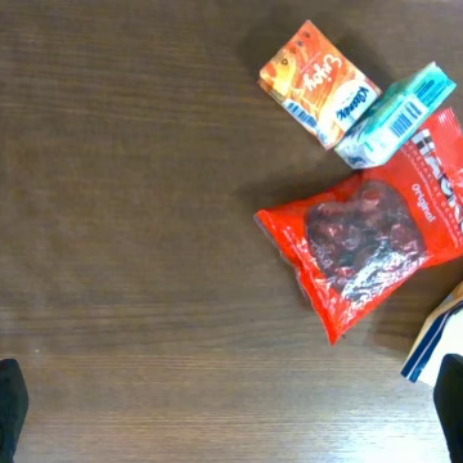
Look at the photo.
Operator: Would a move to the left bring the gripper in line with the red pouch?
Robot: no
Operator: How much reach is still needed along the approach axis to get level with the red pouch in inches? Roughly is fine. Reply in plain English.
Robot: About 8 inches, forward only.
